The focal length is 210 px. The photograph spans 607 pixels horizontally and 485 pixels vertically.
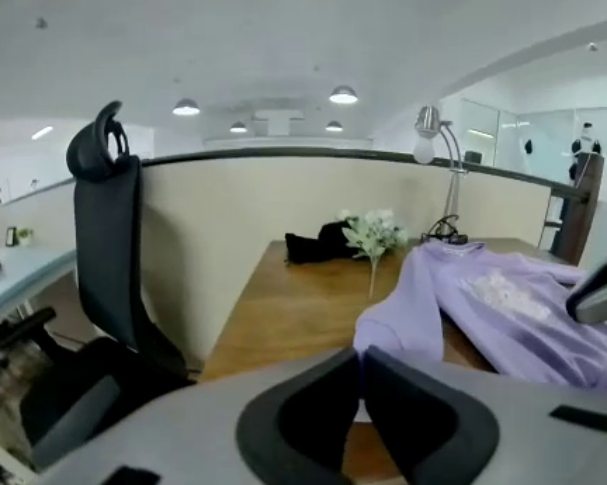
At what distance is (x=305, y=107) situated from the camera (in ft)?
15.00

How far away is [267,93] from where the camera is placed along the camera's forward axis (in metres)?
4.24

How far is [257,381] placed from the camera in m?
0.07

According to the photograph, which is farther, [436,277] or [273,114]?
[273,114]

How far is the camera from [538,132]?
188.9cm

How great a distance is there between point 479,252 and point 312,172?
547mm

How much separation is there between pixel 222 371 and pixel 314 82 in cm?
501.1

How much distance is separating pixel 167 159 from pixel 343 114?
4.92 meters

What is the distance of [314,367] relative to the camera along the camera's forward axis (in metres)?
0.09

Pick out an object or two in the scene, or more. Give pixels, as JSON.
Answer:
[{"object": "sleeve", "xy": [401, 311]}]

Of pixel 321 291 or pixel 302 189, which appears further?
pixel 302 189

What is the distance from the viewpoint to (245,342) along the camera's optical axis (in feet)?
0.97

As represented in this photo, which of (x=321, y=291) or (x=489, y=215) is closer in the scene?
(x=321, y=291)

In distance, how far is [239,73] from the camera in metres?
3.59

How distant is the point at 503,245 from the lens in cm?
55.2

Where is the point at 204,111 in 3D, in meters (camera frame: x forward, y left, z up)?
(4.461, 2.402, 2.955)

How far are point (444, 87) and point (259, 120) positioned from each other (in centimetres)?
411.7

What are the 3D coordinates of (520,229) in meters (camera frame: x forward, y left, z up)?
(0.606, -0.910, 0.059)
